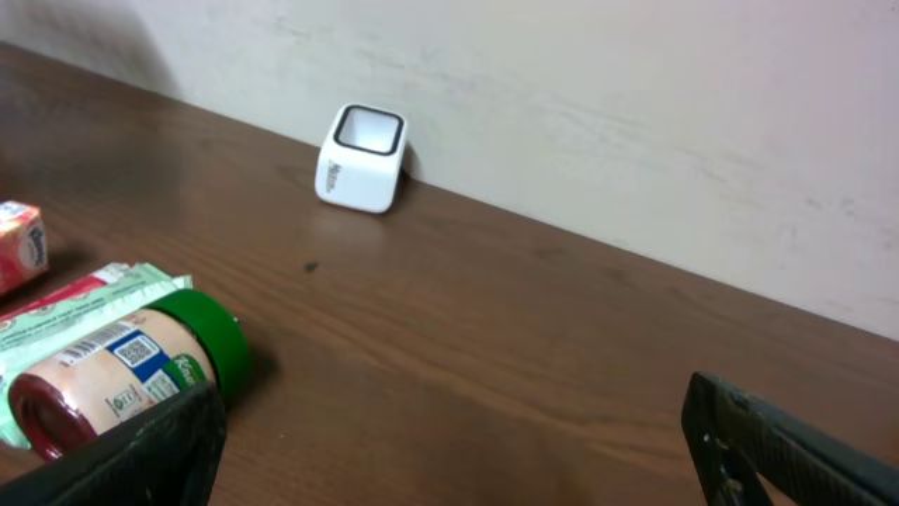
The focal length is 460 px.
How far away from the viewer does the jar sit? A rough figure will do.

9 inches

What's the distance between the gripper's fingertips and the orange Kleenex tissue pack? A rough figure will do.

13 inches

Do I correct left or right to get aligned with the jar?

left

